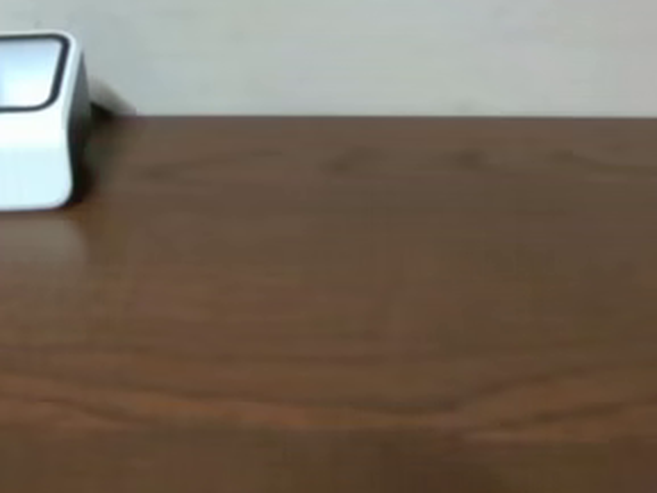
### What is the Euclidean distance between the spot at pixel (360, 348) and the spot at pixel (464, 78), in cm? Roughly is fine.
Somewhere around 30 cm.

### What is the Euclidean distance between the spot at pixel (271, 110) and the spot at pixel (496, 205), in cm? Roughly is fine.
Somewhere around 22 cm.

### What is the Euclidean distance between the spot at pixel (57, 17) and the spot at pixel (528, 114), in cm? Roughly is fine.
Somewhere around 39 cm.

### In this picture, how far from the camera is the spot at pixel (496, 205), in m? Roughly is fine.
About 0.49 m from the camera.

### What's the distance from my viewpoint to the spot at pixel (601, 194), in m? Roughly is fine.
I'd say 0.51 m.

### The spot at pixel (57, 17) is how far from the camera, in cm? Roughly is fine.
The depth is 57 cm.

